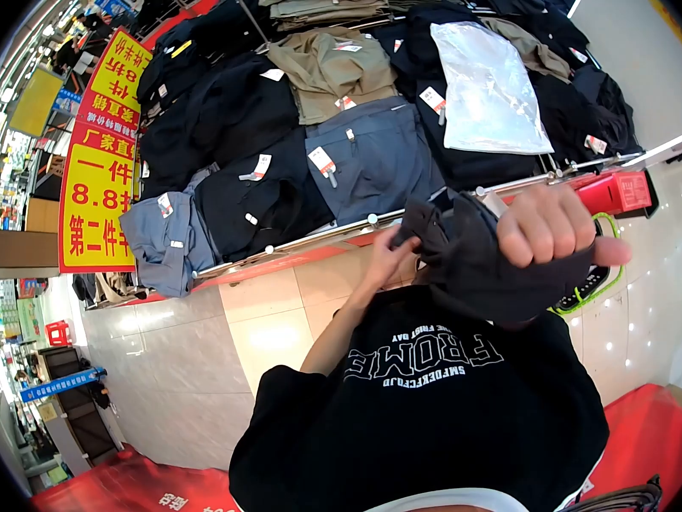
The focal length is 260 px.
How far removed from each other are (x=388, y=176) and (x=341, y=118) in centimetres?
23.7

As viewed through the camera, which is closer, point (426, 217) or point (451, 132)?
point (426, 217)

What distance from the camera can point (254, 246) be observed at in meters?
0.723

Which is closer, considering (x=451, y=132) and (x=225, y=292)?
(x=451, y=132)

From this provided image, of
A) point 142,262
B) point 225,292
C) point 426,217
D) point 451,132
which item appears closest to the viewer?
point 426,217

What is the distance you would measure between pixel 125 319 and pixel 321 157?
254.1 cm

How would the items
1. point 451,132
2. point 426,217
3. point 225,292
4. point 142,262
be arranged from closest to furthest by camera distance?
1. point 426,217
2. point 451,132
3. point 142,262
4. point 225,292

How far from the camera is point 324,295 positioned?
1.598m

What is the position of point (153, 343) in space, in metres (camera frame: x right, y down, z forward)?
(-1.670, 0.763, 1.788)

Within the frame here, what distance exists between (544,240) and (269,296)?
1.527m

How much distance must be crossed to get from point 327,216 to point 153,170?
746 millimetres

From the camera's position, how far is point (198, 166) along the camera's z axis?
775mm

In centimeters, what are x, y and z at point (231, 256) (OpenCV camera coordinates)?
(-31.6, 0.0, 71.4)

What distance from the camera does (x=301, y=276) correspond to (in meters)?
1.565

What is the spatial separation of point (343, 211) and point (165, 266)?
620 mm

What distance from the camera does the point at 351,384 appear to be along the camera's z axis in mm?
292

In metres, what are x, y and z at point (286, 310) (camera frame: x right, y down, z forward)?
(-0.328, 0.322, 1.525)

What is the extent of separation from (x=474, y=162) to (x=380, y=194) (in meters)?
0.279

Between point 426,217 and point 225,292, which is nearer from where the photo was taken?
point 426,217

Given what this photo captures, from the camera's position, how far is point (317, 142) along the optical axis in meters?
0.735

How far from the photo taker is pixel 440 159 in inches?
26.16

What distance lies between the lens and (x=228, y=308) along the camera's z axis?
1.605 metres

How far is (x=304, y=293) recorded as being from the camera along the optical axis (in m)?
1.529
